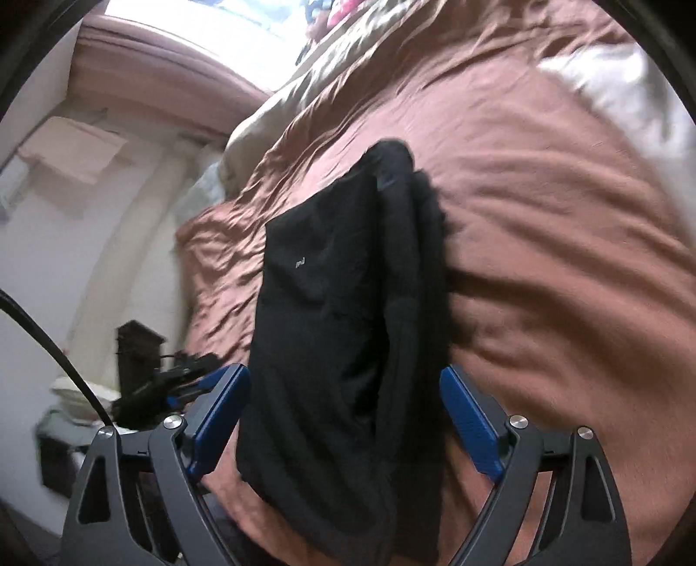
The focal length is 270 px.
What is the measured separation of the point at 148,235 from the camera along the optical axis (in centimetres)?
124.7

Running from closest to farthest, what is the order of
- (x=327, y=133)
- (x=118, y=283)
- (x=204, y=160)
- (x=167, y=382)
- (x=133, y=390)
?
(x=133, y=390), (x=167, y=382), (x=327, y=133), (x=118, y=283), (x=204, y=160)

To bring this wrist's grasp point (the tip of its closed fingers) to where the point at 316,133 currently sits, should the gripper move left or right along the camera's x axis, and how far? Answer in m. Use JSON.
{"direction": "left", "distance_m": 0.071}

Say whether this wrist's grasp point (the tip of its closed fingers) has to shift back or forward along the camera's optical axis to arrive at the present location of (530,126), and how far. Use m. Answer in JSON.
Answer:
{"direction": "forward", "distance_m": 0.028}

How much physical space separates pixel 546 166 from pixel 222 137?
5.941 feet

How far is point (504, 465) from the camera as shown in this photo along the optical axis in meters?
0.057

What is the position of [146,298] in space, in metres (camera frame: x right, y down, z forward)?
(-1.025, 0.019, 1.137)

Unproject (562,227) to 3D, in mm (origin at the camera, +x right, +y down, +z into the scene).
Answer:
(138, -42, 123)

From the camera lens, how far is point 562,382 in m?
0.097

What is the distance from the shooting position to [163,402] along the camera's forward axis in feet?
0.821

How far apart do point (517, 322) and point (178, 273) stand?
1532 mm

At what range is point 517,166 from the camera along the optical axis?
0.525 feet

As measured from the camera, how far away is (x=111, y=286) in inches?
40.17

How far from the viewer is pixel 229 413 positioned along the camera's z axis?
0.090 metres

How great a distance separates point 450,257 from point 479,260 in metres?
0.025

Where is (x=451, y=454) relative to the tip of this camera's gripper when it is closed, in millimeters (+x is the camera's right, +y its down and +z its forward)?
(65, 60, 4)

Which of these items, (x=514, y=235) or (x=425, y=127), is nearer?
(x=514, y=235)

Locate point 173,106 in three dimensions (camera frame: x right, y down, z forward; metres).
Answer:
(-1.055, -1.180, 1.112)

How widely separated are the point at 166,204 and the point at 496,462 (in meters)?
1.882

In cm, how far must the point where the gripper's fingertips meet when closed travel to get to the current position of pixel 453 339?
8.0

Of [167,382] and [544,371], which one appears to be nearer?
[544,371]

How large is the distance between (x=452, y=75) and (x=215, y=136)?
64.00 inches

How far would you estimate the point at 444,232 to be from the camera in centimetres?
20.1

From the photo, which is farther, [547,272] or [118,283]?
[118,283]

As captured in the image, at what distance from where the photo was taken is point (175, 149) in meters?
1.439

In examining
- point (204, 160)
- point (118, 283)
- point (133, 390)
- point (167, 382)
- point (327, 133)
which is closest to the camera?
point (133, 390)

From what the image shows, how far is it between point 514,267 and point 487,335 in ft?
0.152
